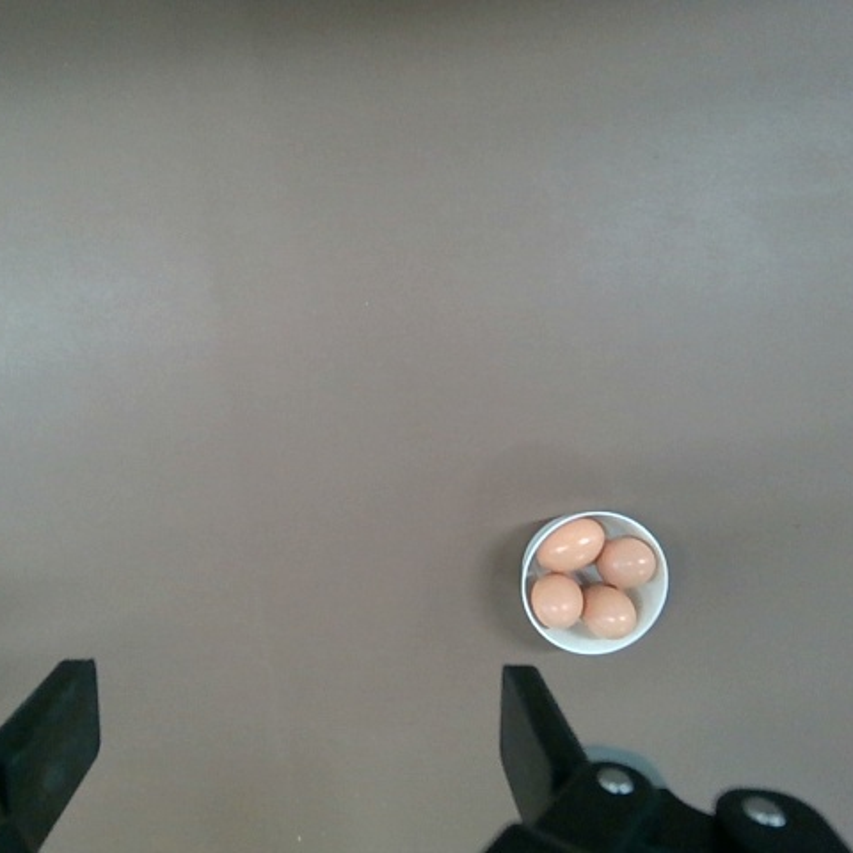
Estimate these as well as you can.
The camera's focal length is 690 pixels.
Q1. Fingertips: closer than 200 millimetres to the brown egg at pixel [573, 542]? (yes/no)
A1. no

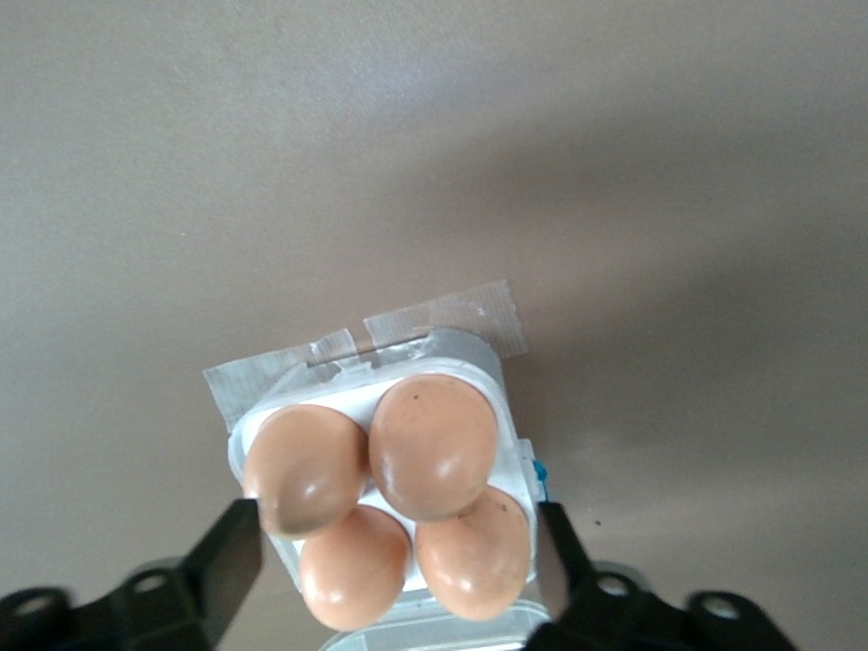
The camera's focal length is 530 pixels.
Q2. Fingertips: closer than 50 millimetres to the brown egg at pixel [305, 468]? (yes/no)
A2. yes

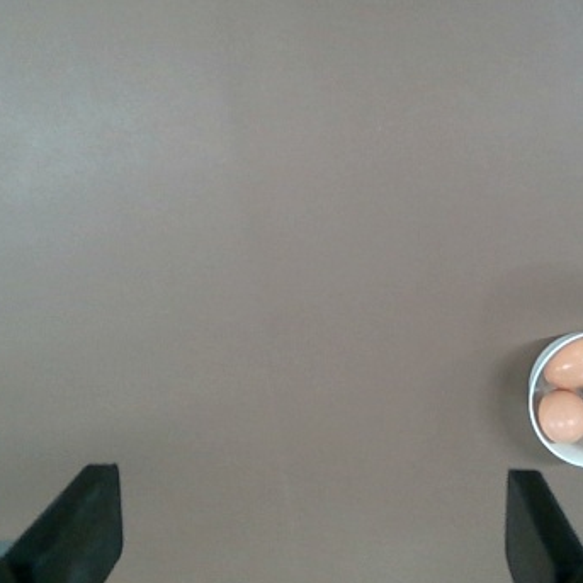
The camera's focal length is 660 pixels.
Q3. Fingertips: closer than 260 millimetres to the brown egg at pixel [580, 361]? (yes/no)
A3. no

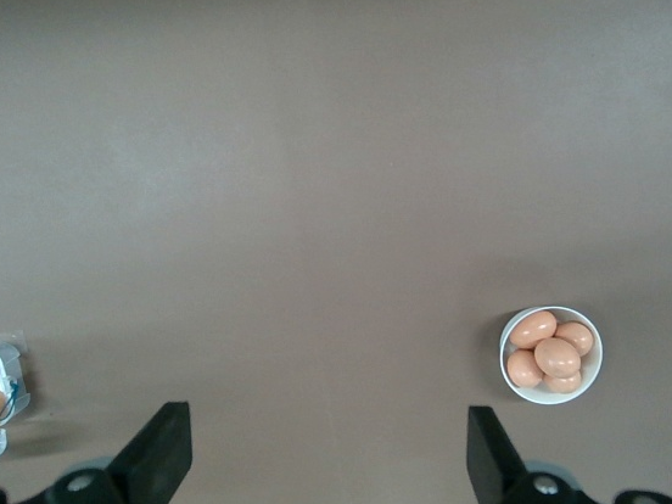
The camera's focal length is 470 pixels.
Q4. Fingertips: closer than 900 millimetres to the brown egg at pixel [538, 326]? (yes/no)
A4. yes

